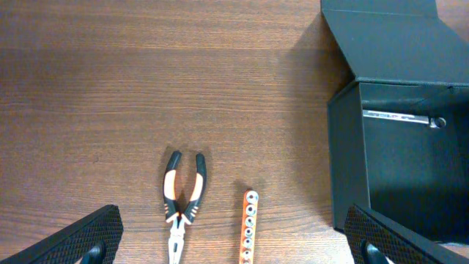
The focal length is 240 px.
Q1. Measure the sideways offset of the socket strip from the jaws. Use millimetres.
A1. right: 22

Q2. Relative to my gripper, is the pliers on the left or the right?
A2. left

Q3. Before grasping, in my camera's picture, do I need to go up or down to point straight at the pliers?
A3. down

Q4. Would the gripper still be short of the socket strip after advancing 100 mm in the direction it points?
A4. yes

Q5. How far does the arm still need to advance before the fingertips are even with the pliers? Use millimetres.
A5. 152

